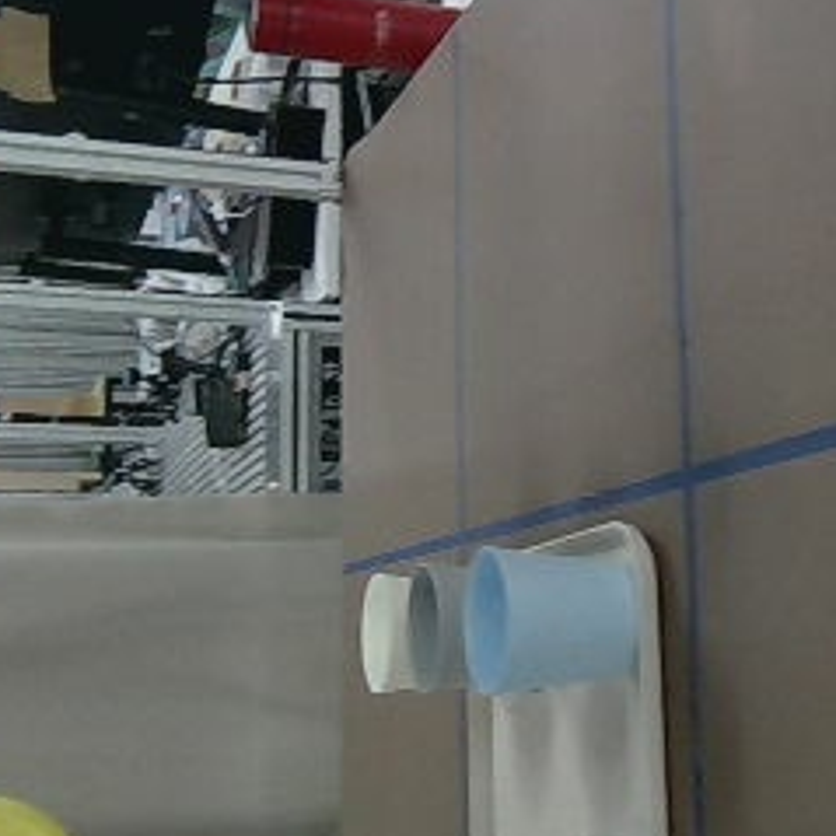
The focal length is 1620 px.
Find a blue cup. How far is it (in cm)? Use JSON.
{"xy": [557, 617], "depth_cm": 81.1}
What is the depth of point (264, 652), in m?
2.073
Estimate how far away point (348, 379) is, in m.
1.558
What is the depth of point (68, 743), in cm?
197.1
